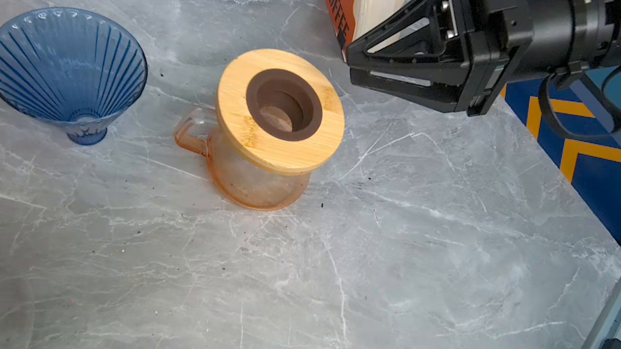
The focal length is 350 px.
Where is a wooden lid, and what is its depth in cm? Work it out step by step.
Location: (266, 80)
Edges: (234, 59), (324, 162)
Apparent size = sqrt((324 - 234)**2 + (162 - 59)**2) = 137 px
True size ~ 9.9 cm
Distance = focal length * true size / apparent size = 350 * 9.9 / 137 = 25.3 cm
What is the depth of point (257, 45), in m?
0.42
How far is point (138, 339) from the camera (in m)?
0.26
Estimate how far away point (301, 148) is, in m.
0.25
